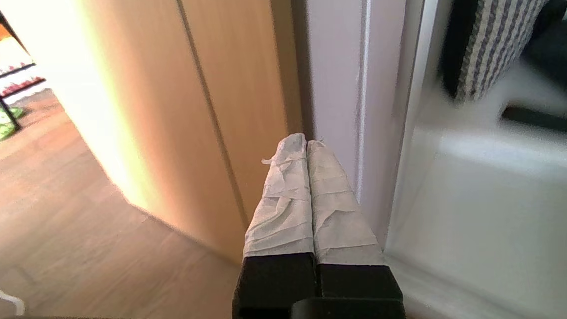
quick q: the spot at pixel [85, 274] farther from cam than the spot at pixel [473, 70]?
yes
quick q: the spot at pixel [517, 306] farther from cam than the spot at pixel [175, 249]?
no
quick q: the spot at pixel [101, 276] farther from cam than the spot at pixel [451, 262]?
yes
Kindly provide the distance between the spot at pixel [96, 292] and the spot at pixel [517, 306].
Around 46.2 inches, point to point.
Distance of the spot at pixel [96, 292] from the lens?
Approximately 39.7 inches.
